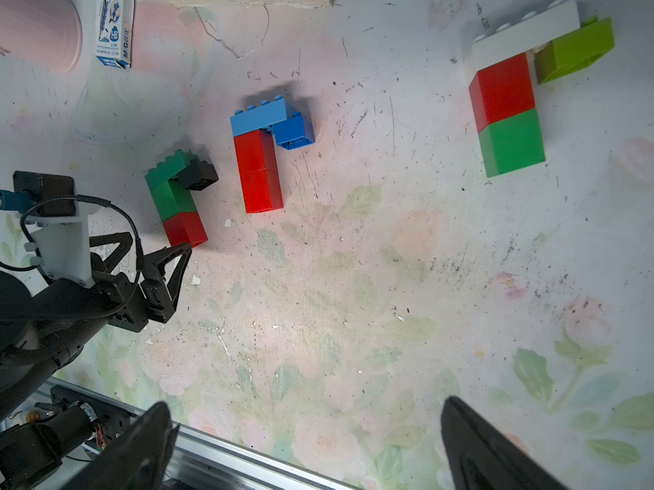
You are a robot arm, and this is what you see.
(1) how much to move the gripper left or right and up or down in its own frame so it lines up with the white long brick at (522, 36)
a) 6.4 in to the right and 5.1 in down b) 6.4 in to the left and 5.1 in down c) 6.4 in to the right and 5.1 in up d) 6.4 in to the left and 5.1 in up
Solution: c
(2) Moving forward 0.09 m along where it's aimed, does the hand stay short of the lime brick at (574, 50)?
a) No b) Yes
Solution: b
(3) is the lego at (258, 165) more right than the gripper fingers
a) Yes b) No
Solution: b
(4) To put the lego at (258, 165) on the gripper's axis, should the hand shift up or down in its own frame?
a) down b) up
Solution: b
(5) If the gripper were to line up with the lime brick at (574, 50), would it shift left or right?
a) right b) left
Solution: a
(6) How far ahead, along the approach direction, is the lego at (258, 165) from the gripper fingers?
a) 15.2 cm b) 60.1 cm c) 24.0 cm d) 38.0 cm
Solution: c
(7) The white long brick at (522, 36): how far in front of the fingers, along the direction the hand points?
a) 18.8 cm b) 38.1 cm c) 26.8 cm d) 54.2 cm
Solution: a
